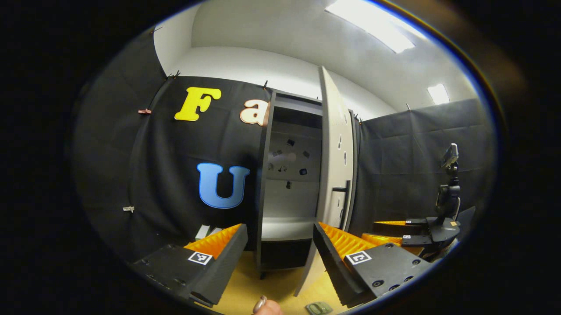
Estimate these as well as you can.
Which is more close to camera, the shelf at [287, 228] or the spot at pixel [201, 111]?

the shelf at [287, 228]

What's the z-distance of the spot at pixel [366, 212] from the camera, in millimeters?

roughly 1010 millimeters

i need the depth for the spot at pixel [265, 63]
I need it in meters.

roughly 1.271 meters

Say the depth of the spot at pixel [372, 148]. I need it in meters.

roughly 1.177 meters

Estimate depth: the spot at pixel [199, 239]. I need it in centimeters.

roughly 42.2 centimeters

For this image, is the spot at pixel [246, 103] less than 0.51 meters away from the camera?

no

